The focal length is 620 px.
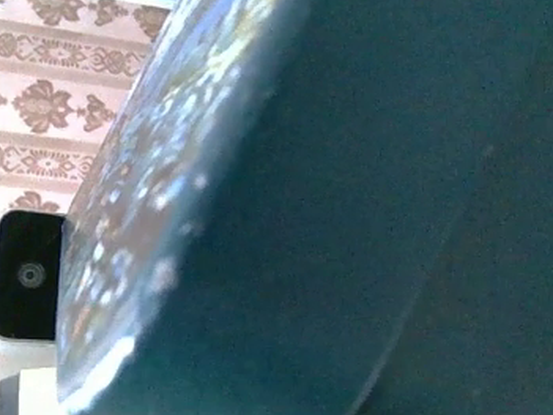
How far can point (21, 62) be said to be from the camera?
750 millimetres

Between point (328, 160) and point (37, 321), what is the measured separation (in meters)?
0.155

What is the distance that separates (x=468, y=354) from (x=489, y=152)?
0.78 inches

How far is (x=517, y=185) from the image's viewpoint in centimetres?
6.2

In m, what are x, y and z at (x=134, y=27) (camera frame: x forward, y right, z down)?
(0.804, -0.187, -0.236)

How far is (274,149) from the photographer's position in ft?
0.184

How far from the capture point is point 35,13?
763 mm

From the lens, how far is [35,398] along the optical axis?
117 millimetres

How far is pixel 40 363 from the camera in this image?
7.34 inches

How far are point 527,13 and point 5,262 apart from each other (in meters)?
0.166

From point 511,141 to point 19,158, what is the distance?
758mm

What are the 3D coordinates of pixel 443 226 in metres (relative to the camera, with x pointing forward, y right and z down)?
(0.060, 0.016, 0.002)

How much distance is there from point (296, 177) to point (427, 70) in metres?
0.016

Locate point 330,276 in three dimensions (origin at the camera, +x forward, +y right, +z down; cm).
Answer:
(5.8, 0.5, 0.7)

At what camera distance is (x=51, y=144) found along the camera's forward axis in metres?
0.751

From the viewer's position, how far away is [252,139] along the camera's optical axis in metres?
0.055

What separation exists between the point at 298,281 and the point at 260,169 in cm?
1.1

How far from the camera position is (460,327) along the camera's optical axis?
6.2 cm
